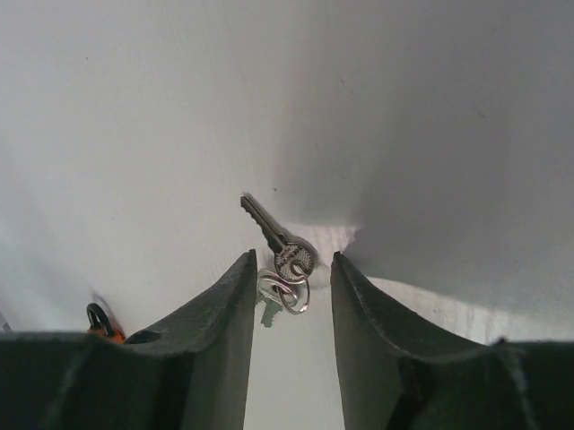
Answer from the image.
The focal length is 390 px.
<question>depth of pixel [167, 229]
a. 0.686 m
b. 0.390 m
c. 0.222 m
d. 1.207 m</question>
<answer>c</answer>
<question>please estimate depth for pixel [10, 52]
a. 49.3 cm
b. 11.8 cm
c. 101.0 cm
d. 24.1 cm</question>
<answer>d</answer>
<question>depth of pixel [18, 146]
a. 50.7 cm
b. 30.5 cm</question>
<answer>b</answer>
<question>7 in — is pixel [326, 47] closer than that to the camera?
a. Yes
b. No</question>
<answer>a</answer>
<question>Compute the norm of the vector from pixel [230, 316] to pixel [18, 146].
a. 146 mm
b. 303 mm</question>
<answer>b</answer>
